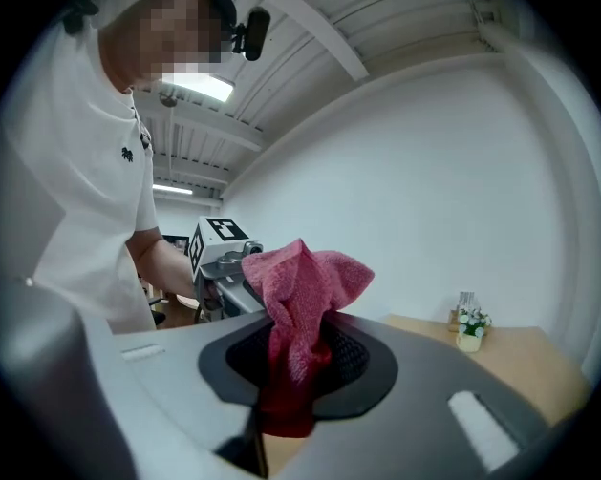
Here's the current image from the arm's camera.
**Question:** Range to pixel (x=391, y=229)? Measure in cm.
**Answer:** Somewhere near 83.7 centimeters.

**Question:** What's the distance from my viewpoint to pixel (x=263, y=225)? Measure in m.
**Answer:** Its depth is about 1.977 meters.

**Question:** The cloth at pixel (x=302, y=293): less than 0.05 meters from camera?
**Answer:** No

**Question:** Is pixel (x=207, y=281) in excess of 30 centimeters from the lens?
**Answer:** No

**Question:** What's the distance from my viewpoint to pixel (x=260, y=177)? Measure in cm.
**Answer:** Looks like 216.5 centimeters.

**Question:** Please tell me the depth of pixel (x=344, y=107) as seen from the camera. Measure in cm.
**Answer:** About 109.0 centimeters.

